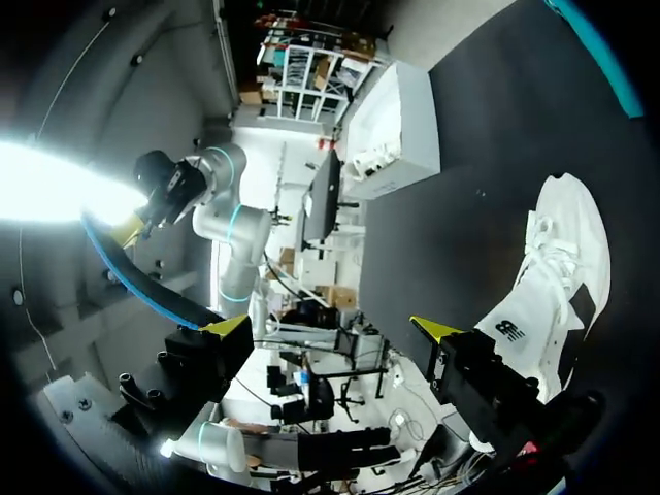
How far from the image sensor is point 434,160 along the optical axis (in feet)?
1.272

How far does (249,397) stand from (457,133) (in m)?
6.337

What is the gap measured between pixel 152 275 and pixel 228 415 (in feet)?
14.577

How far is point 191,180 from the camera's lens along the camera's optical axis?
0.249 m

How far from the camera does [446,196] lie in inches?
14.84

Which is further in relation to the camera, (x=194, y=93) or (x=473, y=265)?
(x=194, y=93)

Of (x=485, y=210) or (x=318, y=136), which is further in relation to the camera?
(x=318, y=136)

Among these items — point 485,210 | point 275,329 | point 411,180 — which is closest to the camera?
point 485,210

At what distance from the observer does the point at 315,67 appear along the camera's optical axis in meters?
2.788

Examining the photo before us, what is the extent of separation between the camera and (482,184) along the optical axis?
286 millimetres

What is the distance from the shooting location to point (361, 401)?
7.067ft

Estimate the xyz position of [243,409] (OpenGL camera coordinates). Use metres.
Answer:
(-2.382, -4.515, -4.293)

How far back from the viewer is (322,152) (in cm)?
477.7

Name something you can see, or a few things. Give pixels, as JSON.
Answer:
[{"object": "insole", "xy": [135, 279]}, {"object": "shoe", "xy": [552, 279]}]

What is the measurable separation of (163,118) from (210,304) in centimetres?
398.5

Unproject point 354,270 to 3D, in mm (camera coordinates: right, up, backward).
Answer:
(316, -382, -3062)

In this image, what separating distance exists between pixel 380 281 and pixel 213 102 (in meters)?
5.027

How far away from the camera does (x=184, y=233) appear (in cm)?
406.6
